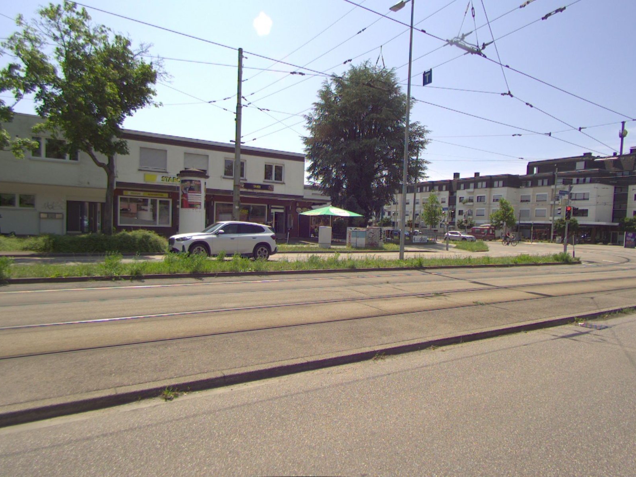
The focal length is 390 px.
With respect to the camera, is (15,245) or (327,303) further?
(15,245)

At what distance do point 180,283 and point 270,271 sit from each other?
3102 millimetres

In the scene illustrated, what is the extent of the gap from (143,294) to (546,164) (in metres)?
86.4

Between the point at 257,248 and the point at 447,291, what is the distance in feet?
28.8

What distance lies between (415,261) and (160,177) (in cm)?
1873

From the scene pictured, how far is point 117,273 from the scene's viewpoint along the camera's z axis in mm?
9413

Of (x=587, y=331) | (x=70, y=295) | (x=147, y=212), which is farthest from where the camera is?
(x=147, y=212)

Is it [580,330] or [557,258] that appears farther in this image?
[557,258]

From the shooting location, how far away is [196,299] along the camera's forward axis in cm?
742

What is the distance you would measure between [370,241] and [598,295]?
63.0 feet

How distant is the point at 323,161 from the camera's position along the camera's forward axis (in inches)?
1576

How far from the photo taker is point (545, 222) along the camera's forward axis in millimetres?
74053

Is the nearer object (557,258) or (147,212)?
(557,258)

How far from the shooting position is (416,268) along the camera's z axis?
1443cm

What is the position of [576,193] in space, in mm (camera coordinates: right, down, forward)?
(45644, -7600, 70814)

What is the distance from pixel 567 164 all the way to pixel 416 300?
8145 cm

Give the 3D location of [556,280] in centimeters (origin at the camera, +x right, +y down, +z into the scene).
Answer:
(753, 128, 1260)

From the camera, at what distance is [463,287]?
33.7 ft

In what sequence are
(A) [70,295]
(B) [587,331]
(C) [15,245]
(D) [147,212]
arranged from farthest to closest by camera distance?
1. (D) [147,212]
2. (C) [15,245]
3. (A) [70,295]
4. (B) [587,331]

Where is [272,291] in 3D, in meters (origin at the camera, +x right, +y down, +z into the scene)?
(-1.00, 1.11, 8.51)

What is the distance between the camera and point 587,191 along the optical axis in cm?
6941

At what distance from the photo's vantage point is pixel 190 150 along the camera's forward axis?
89.6ft

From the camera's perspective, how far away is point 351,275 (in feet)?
38.1
